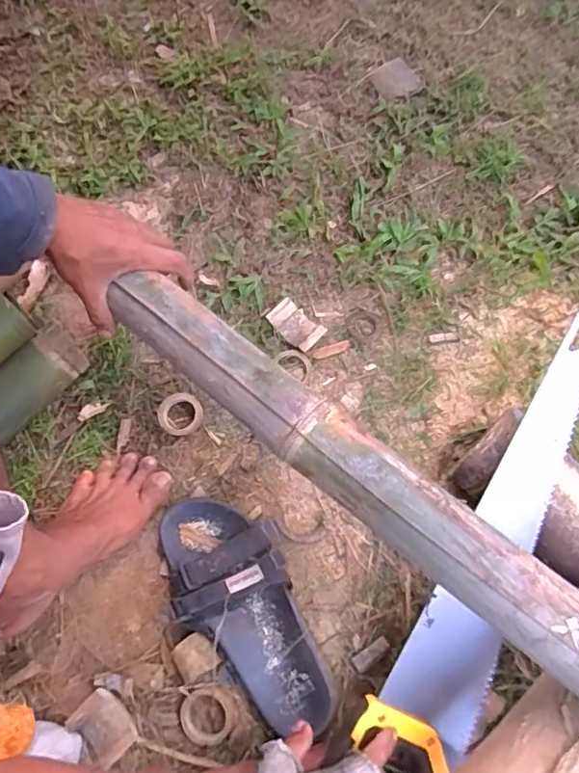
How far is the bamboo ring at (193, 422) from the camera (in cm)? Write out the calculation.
Opposite edges: (156, 414), (203, 414)
Physical span ~ 6.0 cm
Span in the image = 203 - 156 = 47 px
Focal length ~ 560 px
Depth = focal length * physical span / span in the image = 560 * 6.0 / 47 = 71.5 cm
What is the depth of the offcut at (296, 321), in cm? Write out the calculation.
Opposite edges: (273, 308), (316, 344)
Physical span ~ 7.4 cm
Span in the image = sqrt((316 - 273)**2 + (344 - 308)**2) = 56 px
Depth = focal length * physical span / span in the image = 560 * 7.4 / 56 = 74.0 cm
